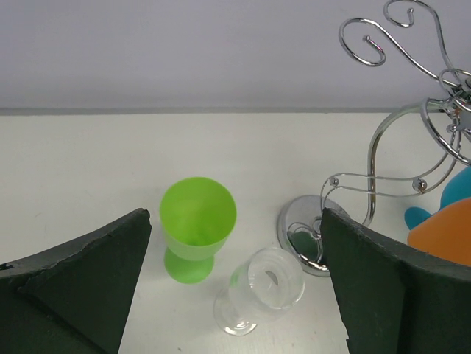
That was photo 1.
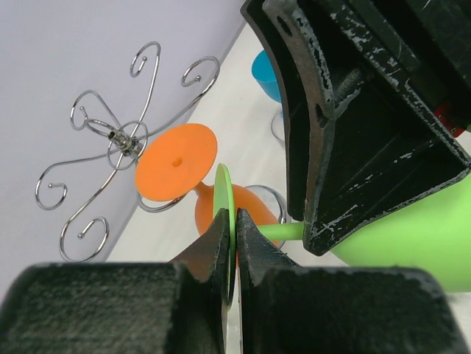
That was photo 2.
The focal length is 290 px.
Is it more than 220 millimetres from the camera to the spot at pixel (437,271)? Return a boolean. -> False
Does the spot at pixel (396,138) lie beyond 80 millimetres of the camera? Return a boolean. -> True
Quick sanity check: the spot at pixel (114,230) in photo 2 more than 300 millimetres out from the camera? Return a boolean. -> True
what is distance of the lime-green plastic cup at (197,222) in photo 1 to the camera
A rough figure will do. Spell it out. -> Three hundred eighty-four millimetres
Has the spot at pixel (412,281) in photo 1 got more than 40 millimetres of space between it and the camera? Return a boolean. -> True
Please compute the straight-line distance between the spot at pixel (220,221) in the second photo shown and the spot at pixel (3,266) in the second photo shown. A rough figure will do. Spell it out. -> Six hundred sixty-five millimetres
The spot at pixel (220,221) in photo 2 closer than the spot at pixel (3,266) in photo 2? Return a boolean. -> True
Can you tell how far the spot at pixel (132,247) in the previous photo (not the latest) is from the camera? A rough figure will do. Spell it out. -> One hundred twenty-four millimetres
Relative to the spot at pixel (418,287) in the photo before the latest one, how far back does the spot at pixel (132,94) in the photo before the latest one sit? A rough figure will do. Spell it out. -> Five hundred fifteen millimetres
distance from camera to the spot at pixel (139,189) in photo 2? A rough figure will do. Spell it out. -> Two hundred twenty-seven millimetres
